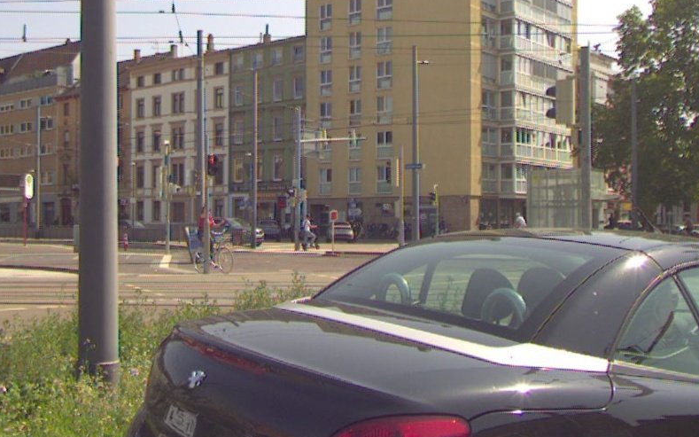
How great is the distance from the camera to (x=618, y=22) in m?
70.7

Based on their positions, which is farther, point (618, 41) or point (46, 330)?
point (618, 41)

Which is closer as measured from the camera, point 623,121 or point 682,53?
point 623,121

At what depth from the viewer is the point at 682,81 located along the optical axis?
65.7m

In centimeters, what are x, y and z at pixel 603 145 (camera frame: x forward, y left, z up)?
(6481, -1773, 499)

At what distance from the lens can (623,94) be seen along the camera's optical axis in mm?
66734

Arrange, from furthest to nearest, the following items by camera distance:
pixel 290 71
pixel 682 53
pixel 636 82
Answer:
pixel 290 71
pixel 682 53
pixel 636 82

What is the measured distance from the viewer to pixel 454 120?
67250mm

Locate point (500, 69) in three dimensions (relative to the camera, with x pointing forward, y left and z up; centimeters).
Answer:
(7018, -1163, 1118)

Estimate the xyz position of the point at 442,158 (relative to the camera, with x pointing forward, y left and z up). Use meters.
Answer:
(67.84, -6.88, 4.44)

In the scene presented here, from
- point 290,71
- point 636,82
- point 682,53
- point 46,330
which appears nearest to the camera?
point 46,330

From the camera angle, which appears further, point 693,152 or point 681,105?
point 693,152

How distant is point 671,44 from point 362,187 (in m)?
24.4

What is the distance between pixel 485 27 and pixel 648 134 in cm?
1496

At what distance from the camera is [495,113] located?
70482mm

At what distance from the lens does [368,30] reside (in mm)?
71664

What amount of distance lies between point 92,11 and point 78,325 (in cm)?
214

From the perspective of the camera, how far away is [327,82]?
7400 centimetres

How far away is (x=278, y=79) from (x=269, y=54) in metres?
2.70

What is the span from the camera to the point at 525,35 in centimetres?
7223

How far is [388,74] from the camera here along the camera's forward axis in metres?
70.5

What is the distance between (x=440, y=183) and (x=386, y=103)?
791cm

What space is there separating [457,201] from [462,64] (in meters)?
9.87
